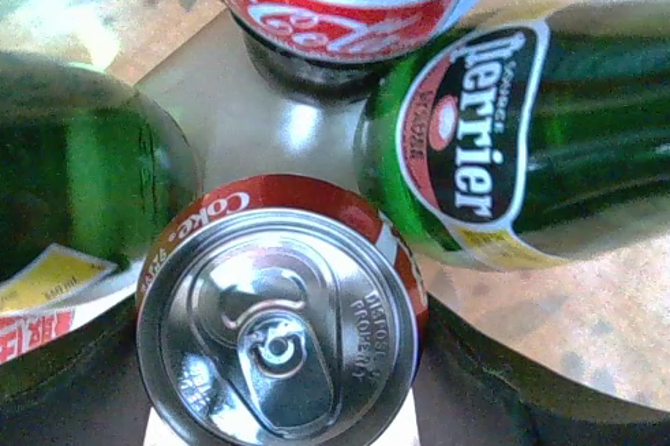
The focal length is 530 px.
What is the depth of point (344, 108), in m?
0.209
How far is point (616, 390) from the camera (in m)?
0.222
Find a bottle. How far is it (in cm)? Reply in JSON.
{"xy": [545, 137], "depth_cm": 8.1}
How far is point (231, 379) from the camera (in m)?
0.084
